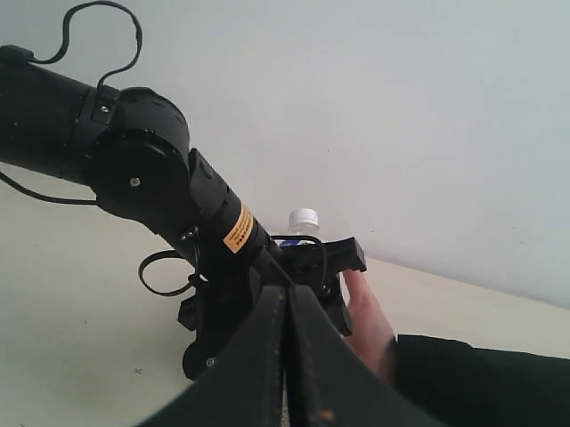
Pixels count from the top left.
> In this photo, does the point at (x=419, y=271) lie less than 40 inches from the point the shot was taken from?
Yep.
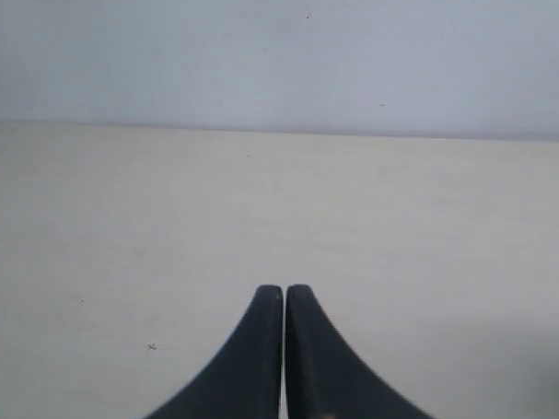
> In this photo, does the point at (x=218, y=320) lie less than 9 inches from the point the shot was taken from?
Nope.
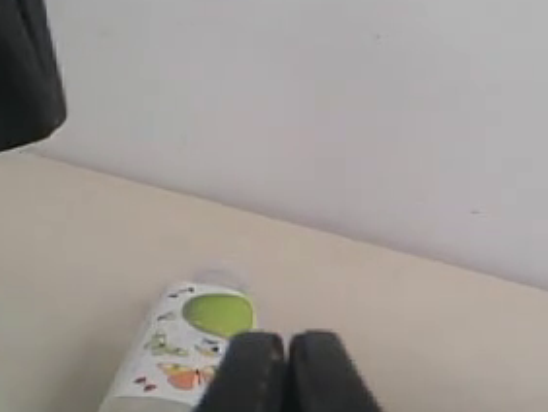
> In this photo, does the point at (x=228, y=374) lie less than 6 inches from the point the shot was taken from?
Yep.
